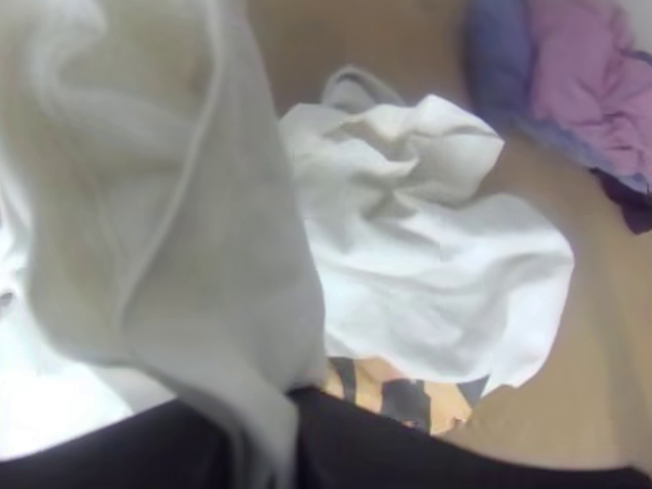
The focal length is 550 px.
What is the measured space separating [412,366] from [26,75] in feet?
0.84

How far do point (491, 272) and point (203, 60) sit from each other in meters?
0.24

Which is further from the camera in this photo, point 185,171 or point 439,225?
point 439,225

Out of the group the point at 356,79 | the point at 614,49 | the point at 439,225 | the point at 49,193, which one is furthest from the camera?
the point at 614,49

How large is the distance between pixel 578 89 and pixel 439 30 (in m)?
0.15

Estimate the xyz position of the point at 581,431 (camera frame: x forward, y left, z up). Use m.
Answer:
(0.474, -0.256, -0.180)

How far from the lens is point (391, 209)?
0.32m

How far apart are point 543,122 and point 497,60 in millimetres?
77

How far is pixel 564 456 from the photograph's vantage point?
45.4cm

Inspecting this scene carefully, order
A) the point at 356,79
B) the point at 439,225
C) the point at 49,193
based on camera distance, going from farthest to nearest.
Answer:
the point at 356,79 > the point at 439,225 > the point at 49,193

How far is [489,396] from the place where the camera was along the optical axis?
0.42 metres

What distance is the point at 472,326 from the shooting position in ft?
1.04

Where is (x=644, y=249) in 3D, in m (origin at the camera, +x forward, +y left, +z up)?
(0.622, -0.416, -0.005)

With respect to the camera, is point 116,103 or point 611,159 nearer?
point 116,103

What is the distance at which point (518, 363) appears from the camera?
1.072 feet

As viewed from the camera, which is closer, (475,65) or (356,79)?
(356,79)

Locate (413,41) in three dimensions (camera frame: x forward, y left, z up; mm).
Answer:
(489, -87, 190)

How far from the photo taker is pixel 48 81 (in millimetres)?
118

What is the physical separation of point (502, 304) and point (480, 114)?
242mm

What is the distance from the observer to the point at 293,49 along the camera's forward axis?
413mm

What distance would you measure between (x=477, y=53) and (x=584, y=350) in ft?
1.02

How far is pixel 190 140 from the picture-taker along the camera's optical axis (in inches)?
4.88

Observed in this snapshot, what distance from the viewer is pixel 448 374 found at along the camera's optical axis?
312mm
